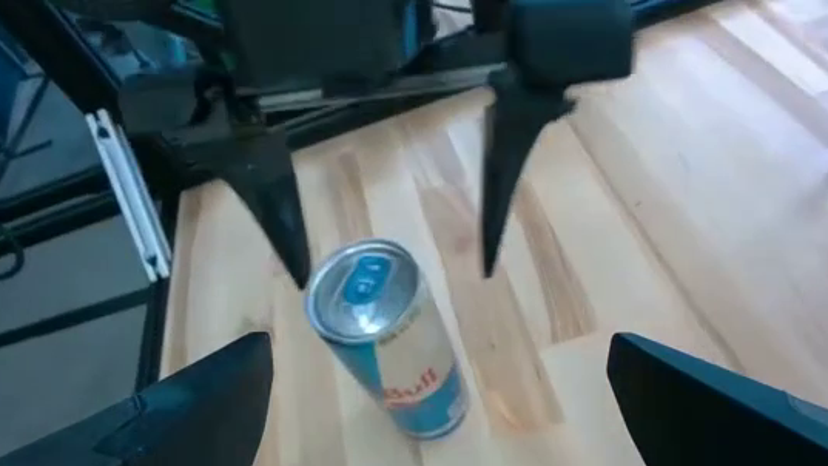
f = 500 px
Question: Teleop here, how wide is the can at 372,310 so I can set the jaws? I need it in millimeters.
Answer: Around 47 millimeters across.

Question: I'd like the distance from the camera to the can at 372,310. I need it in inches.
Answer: Estimated at 8.2 inches.

